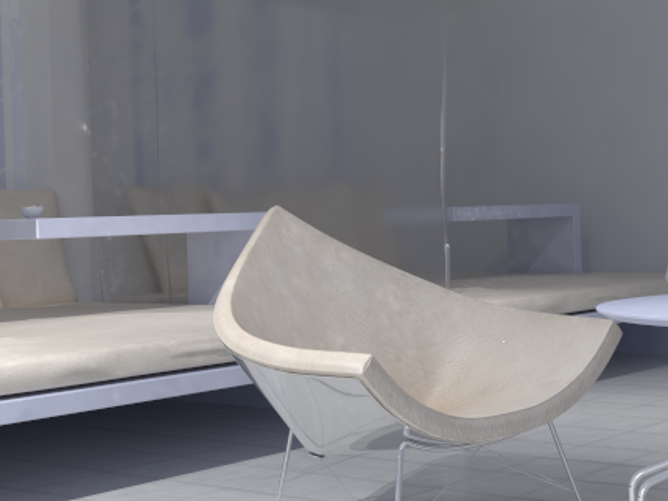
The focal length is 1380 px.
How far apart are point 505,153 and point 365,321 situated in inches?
179

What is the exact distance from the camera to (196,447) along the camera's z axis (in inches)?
177

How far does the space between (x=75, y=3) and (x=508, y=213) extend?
218 cm

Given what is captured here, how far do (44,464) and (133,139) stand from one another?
6.39ft

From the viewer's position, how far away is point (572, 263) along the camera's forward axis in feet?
22.7

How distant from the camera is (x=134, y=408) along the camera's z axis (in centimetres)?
550

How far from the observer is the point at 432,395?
3.29 m

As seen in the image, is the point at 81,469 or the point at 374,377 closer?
the point at 374,377

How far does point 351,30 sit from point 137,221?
104 centimetres

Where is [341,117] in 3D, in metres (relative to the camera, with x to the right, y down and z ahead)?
(0.03, -0.49, 5.12)

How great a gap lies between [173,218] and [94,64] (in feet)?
4.54

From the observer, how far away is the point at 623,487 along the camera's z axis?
355cm

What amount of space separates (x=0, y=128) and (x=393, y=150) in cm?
201

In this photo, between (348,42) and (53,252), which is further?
(53,252)

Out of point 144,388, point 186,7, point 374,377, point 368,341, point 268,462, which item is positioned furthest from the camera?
point 186,7

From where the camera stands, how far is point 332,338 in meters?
3.24

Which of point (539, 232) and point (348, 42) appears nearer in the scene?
point (348, 42)

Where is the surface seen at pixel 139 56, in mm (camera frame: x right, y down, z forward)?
(-815, -818, 5880)

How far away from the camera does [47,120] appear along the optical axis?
6.07m

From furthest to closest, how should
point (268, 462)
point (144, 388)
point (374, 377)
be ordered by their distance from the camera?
1. point (268, 462)
2. point (144, 388)
3. point (374, 377)

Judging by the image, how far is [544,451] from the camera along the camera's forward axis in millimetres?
4123

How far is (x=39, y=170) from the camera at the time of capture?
6.12 meters

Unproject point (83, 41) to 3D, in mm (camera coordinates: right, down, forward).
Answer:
(-1089, -916, 6110)
